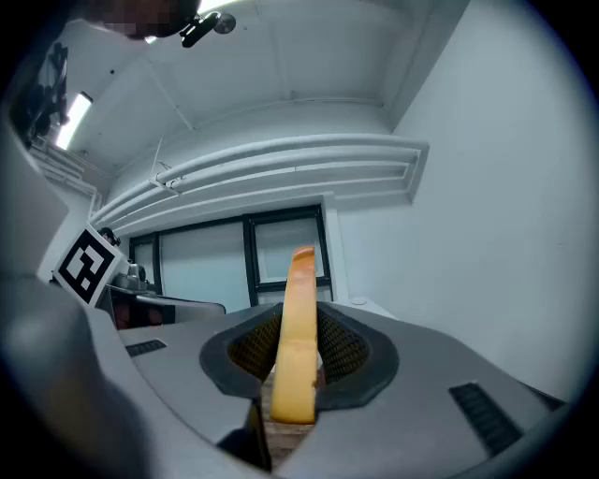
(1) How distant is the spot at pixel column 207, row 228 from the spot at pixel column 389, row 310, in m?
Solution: About 2.391 m apart.
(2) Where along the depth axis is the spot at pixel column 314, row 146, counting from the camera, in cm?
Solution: 91.9 cm.
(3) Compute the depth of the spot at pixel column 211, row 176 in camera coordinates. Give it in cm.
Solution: Around 108.0 cm.
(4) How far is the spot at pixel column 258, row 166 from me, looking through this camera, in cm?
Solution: 107.3 cm from the camera.
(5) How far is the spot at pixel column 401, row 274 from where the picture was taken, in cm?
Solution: 123.5 cm.
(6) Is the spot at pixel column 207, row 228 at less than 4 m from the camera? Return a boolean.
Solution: true
